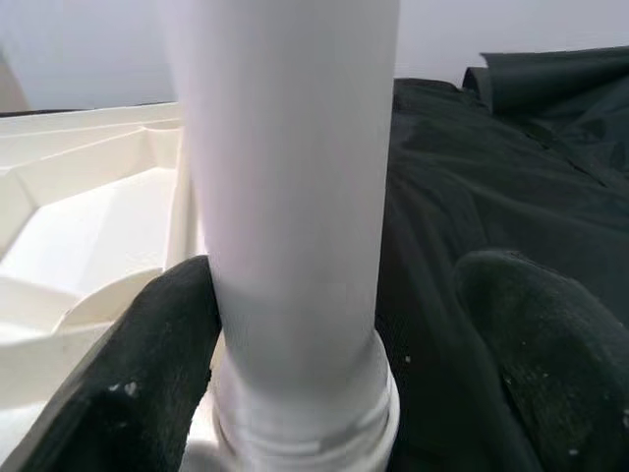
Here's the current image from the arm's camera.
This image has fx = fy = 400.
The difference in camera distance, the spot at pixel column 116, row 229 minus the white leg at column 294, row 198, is one hundred sixty-one millimetres.
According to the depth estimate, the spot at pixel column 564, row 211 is two hundred forty-four millimetres from the camera.
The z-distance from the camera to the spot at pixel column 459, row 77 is four hundred forty-seven millimetres.
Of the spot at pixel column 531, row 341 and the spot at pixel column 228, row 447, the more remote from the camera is the spot at pixel column 228, row 447.
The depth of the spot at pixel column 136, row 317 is sixty-five millimetres.
